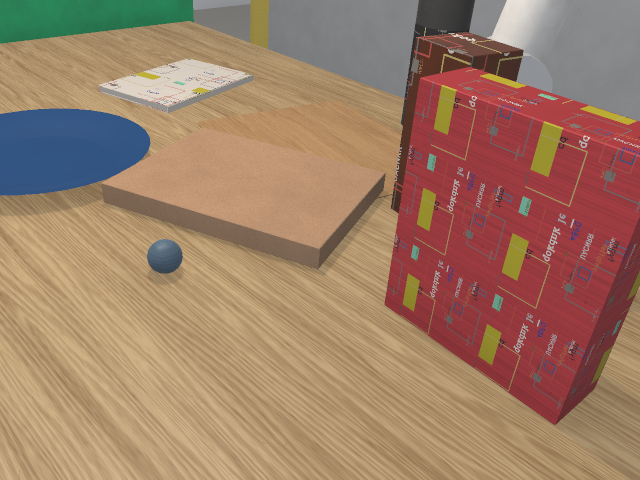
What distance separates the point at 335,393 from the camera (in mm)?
435

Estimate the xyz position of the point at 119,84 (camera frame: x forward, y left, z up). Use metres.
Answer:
(0.951, 0.321, 0.249)

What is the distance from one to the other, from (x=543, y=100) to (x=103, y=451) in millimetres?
366

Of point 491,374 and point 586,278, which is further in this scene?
point 491,374

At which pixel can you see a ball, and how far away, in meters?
(164, 256), 0.526 meters

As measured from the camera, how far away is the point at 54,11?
3.874 feet

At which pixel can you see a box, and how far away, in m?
[518,233], 0.396 m

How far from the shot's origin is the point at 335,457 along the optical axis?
1.272 ft

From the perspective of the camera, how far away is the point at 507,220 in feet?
1.311

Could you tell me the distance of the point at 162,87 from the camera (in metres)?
0.952

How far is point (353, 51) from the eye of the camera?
1408 millimetres

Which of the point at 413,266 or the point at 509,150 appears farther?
the point at 413,266

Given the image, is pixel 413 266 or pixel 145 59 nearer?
pixel 413 266

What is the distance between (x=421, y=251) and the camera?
0.471m

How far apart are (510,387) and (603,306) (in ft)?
0.357

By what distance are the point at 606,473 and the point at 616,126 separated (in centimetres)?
22.5

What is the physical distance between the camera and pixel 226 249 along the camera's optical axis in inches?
23.09

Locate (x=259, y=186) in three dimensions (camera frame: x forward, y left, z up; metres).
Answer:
(0.650, 0.066, 0.059)

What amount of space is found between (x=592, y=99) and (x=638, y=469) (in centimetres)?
81.1
